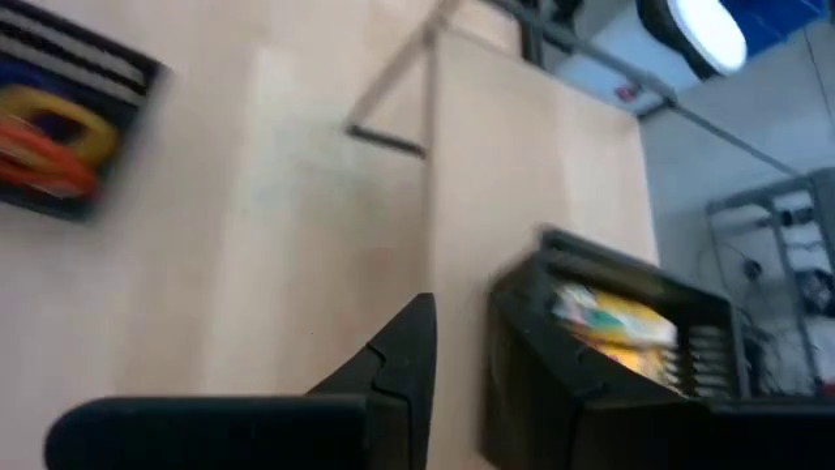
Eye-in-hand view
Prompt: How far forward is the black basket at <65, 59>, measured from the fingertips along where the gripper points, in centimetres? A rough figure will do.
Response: 19

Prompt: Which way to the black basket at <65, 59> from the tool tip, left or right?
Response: left

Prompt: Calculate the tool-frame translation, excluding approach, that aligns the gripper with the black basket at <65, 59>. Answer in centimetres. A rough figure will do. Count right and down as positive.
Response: (-24, -7)

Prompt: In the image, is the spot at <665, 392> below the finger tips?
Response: yes

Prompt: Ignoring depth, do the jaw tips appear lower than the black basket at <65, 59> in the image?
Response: yes

